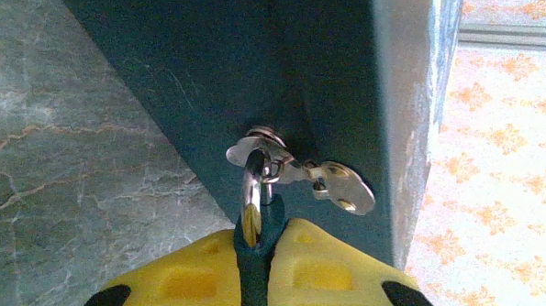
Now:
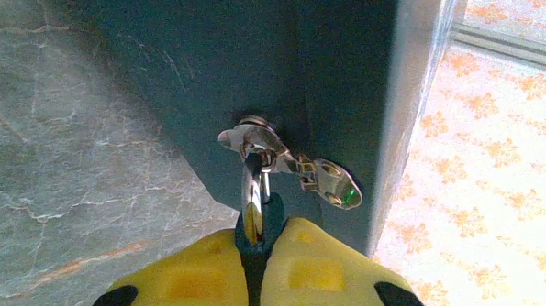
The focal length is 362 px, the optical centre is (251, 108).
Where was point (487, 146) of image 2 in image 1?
[490, 135]
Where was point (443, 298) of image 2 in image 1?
[493, 304]
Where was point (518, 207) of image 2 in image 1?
[539, 190]
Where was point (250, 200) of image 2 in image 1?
moved
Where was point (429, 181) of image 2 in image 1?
[444, 184]
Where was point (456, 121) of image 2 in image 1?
[453, 117]
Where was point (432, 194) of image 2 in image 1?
[450, 197]
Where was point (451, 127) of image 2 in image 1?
[450, 125]
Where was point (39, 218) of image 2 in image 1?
out of view
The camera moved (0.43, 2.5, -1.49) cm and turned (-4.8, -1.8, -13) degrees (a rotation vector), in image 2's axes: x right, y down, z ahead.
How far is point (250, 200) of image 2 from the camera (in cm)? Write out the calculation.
Match in image 1: it moved, so can't triangulate
Depth: about 8.2 cm
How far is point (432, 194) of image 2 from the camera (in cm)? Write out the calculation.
Match in image 1: (450, 197)
Lens distortion: small
Corrected for the turn = (450, 197) rotated by (4.8, 1.8, 13) degrees = (439, 210)
Disparity in y = 210 - 194 = 16 px
Pixels from centre = 210 - 108 = 102 px
Depth = (focal length * move down - pixels from centre * move ahead) / disparity = (362 * 2.5 - 102 * (-1.49)) / 16 = (905 - (-151.98)) / 16 = 1056.98 / 16 = 66.1 cm
